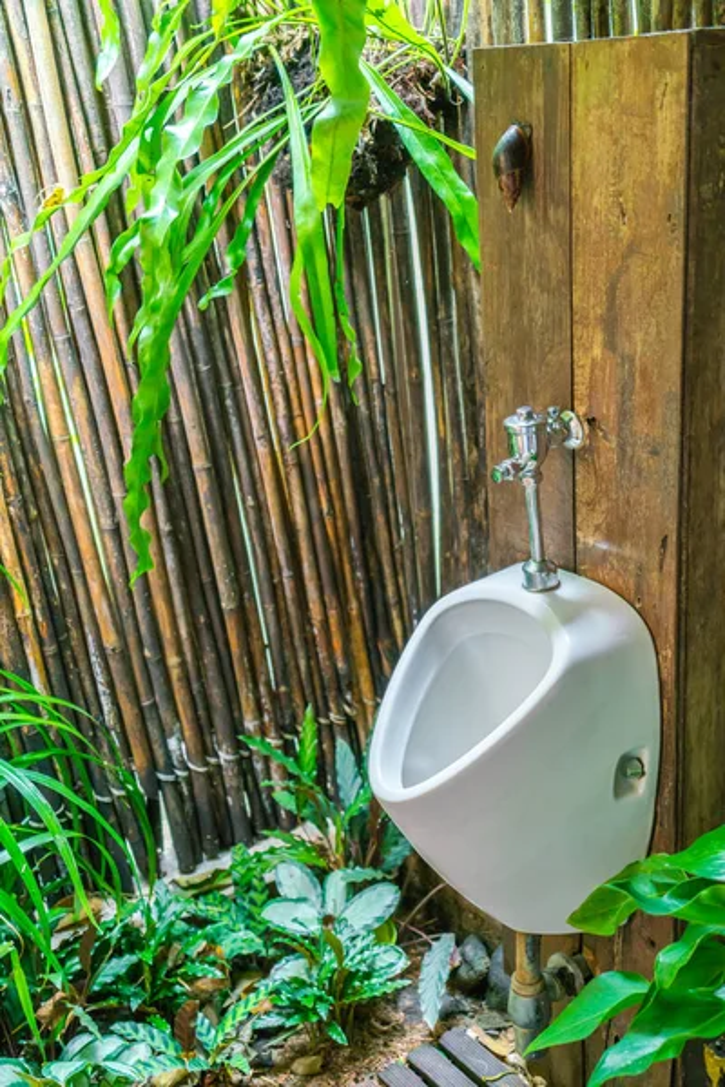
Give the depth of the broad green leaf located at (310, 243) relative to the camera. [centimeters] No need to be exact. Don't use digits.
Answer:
Two hundred eleven centimetres.
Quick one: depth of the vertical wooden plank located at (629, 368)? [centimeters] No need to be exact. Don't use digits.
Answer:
Two hundred twenty-three centimetres.
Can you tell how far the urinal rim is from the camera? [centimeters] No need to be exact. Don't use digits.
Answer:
Two hundred eighteen centimetres.
